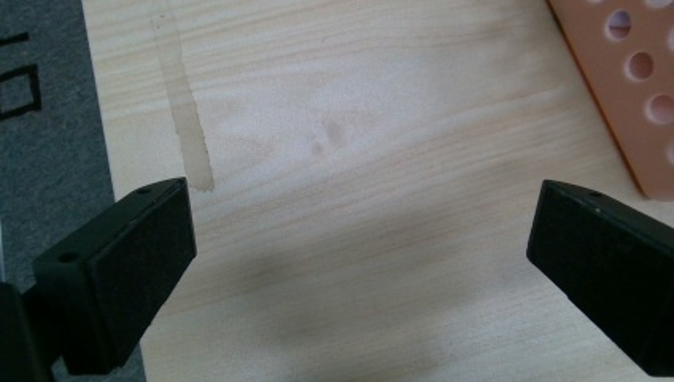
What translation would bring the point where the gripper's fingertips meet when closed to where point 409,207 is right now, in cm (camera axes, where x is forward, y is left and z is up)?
(1.3, -1.6, -0.4)

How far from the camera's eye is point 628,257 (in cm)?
6.5

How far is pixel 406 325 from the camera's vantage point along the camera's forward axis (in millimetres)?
118

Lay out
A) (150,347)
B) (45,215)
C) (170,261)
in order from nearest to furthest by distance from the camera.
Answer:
(170,261)
(150,347)
(45,215)

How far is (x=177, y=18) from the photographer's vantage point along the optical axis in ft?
0.456

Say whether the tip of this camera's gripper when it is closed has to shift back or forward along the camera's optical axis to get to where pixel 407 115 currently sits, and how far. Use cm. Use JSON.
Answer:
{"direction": "forward", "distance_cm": 1.9}

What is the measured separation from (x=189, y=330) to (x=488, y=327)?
0.335 feet

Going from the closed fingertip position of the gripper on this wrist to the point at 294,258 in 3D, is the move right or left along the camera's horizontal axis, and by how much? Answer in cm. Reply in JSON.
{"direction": "left", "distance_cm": 2.5}

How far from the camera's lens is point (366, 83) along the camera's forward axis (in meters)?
0.133

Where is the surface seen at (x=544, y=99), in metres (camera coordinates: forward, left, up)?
(0.132, -0.080, 0.035)

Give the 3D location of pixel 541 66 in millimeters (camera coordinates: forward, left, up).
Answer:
(134, -80, 49)

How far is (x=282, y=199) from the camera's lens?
12.6 centimetres

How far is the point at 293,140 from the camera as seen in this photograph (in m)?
0.129

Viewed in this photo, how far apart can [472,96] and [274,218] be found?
88 mm

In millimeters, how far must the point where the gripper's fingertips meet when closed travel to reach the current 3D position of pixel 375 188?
15

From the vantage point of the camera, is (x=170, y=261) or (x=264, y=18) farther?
(x=264, y=18)

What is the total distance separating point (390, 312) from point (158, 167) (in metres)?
0.099

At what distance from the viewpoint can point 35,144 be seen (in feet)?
2.665

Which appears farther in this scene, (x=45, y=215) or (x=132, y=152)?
(x=45, y=215)

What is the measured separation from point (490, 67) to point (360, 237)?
3.30 inches

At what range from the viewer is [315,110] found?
0.132m

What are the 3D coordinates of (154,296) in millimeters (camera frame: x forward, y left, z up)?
(73, 39, -22)

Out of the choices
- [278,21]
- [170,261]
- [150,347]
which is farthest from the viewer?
[278,21]

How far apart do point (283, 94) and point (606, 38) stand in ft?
0.374

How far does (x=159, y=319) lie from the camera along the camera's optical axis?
118 millimetres

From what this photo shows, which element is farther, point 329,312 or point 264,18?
point 264,18

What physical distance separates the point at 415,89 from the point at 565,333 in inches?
3.97
